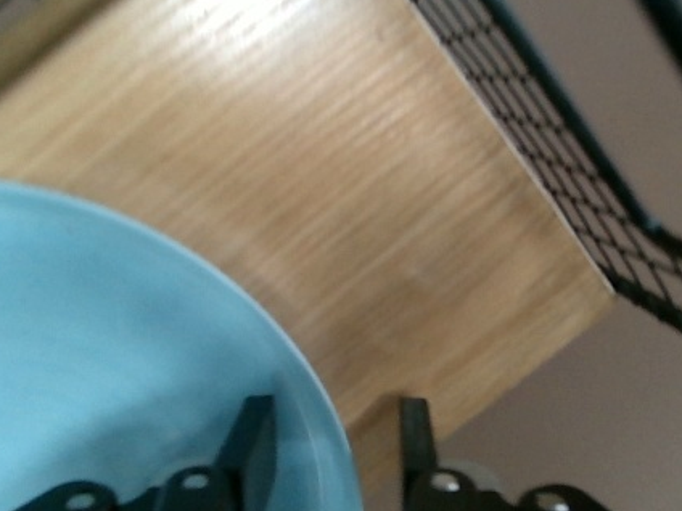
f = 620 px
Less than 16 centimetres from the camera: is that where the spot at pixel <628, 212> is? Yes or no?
no

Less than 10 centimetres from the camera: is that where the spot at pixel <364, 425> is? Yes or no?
no

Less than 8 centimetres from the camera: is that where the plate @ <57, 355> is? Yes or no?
no

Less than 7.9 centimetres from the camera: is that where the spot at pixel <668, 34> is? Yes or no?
no

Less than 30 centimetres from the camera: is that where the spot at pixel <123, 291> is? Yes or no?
yes

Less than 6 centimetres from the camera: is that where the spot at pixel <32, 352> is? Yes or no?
no

